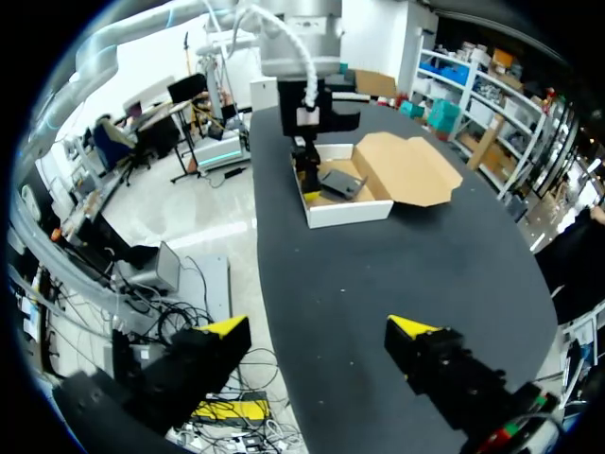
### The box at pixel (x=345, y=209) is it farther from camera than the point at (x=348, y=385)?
Yes

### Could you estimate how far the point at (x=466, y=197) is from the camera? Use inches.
Roughly 15.9 inches

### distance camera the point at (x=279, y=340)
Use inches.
Roughly 8.8 inches

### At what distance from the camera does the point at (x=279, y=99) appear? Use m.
Roughly 0.192 metres

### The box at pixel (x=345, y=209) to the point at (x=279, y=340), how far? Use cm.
Roughly 21.1 centimetres

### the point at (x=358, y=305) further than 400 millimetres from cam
No

